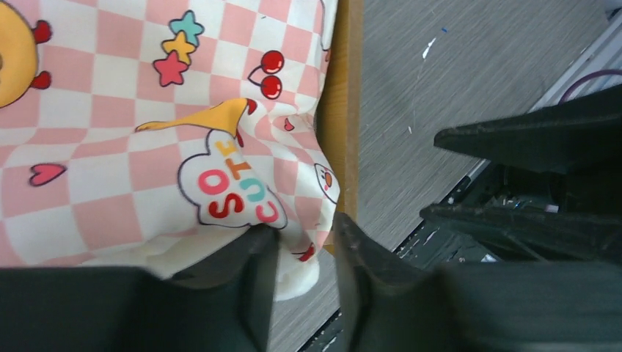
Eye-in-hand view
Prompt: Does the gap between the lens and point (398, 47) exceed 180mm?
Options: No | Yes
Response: Yes

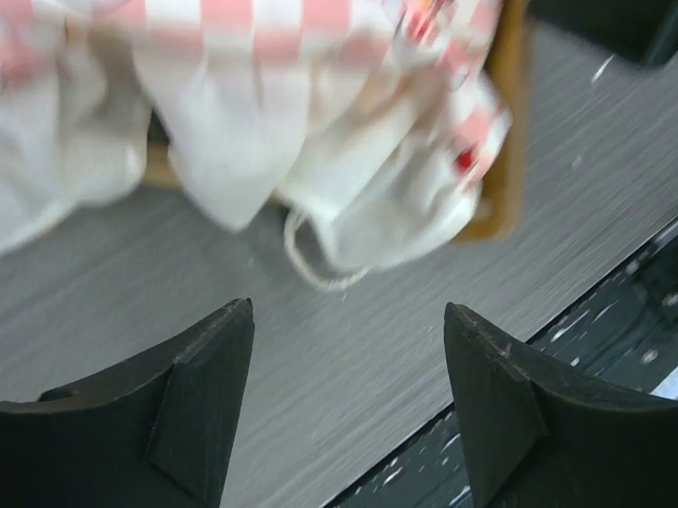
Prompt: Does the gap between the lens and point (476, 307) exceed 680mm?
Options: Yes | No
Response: No

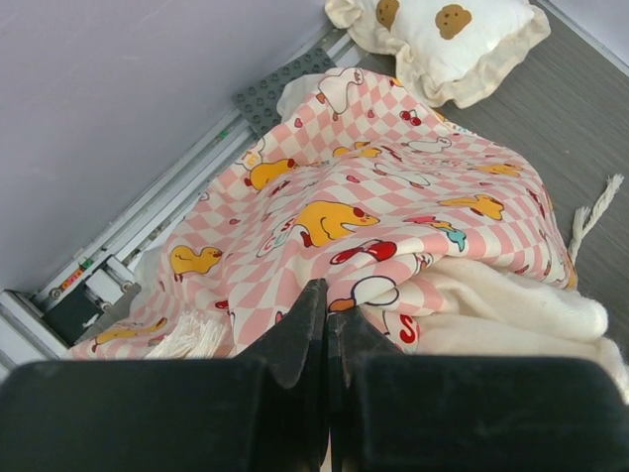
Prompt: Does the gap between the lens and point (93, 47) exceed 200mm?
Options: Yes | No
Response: Yes

